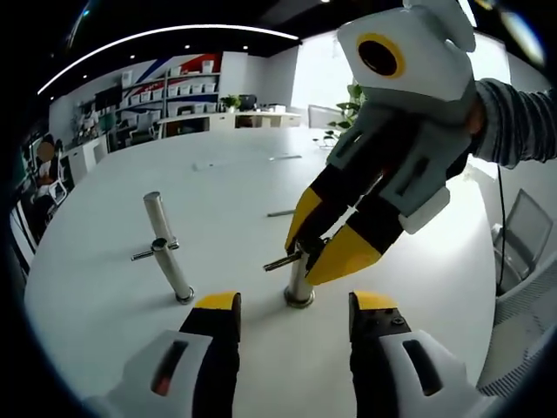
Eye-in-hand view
- At what distance from the camera does the point at 278,318 appear?
- 13.3 cm.
- How far into the scene is the cotter pin at pixel 144,254, counting from the camera?
- 15.8 cm.
- Compare the depth of the upright metal pin at pixel 298,283 and the point at 359,91. Which is farther?
- The point at 359,91.
